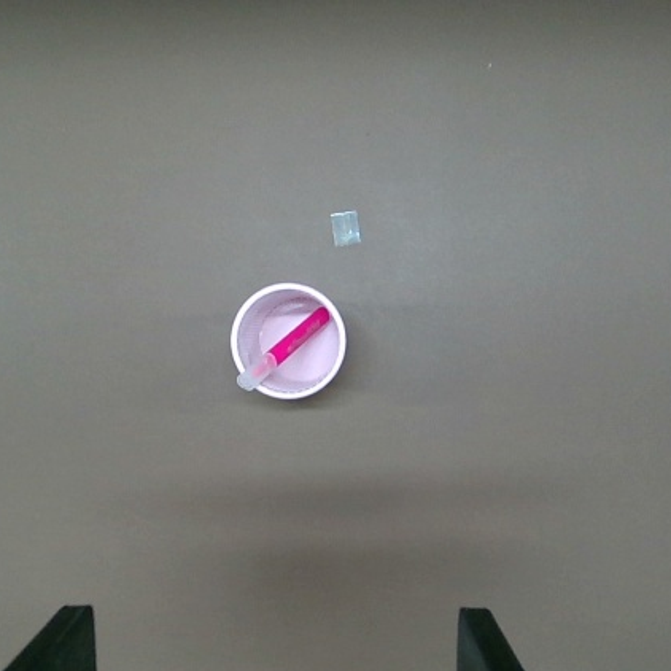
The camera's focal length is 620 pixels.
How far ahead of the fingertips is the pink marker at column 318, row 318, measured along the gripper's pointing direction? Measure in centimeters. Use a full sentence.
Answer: The forward distance from the fingertips along the gripper's axis to the pink marker at column 318, row 318 is 36.3 cm.
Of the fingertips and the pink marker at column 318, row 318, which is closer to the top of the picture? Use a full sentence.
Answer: The pink marker at column 318, row 318 is closer to the top edge than the fingertips.
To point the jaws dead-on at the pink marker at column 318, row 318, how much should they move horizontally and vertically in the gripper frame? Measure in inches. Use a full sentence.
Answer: Aligning the claw with the pink marker at column 318, row 318 in the gripper's frame takes 0.4 in right and 3.5 in up.
